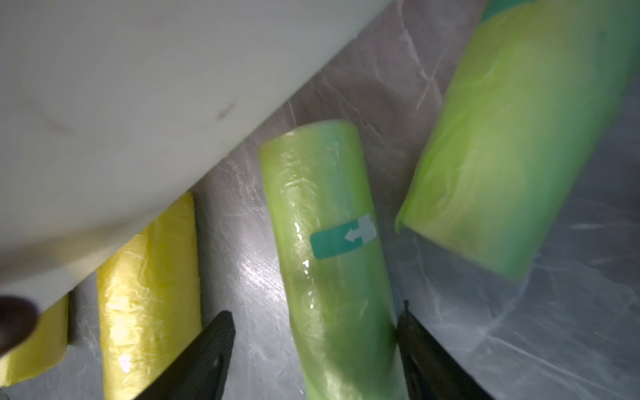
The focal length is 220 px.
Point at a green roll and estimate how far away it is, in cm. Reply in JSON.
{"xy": [321, 214], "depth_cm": 8.8}
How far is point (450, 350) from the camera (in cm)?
11.9
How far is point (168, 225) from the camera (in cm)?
13.1
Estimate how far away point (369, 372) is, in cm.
8.8
